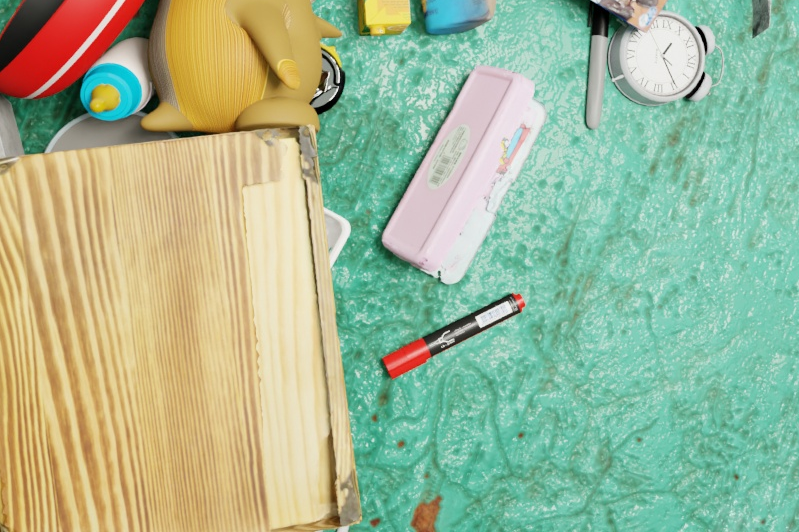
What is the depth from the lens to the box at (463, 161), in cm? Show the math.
Opposite edges: (521, 75), (415, 267)
Actual size across the view ≈ 20.7 cm
Size in pixels = √((521 - 415)² + (267 - 75)²) = 219 px
Focal length ≈ 920 px
Depth = focal length · actual size / size in pixels = 920 · 20.7 / 219 = 87.0 cm
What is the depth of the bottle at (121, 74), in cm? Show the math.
Opposite edges: (118, 43), (118, 120)
Actual size across the view ≈ 6.3 cm
Size in pixels = 120 - 43 = 77 px
Depth = focal length · actual size / size in pixels = 920 · 6.3 / 77 = 75.3 cm
